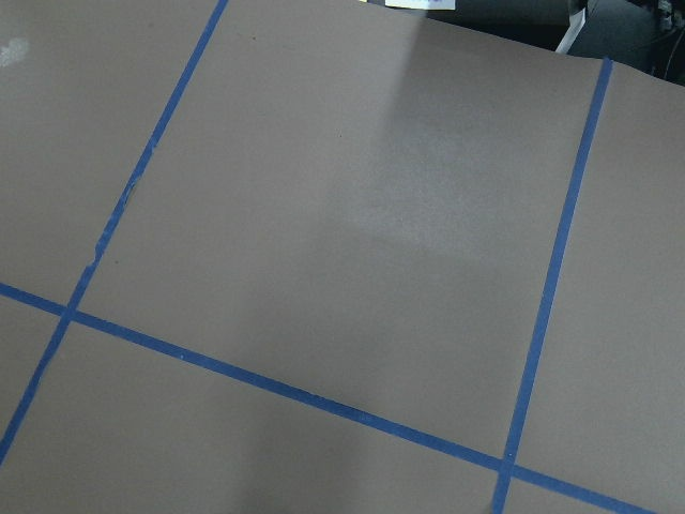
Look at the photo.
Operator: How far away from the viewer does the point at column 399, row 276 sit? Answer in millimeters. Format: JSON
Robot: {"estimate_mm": 447}
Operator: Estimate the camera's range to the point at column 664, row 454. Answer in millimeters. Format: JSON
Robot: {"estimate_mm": 404}
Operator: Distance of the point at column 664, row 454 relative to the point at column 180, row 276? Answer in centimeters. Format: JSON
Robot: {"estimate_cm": 43.9}
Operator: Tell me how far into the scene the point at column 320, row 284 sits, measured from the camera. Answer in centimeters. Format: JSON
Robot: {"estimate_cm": 44.7}
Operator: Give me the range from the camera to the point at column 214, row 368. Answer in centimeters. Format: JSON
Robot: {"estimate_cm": 42.9}
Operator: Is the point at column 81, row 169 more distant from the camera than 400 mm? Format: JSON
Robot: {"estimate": true}
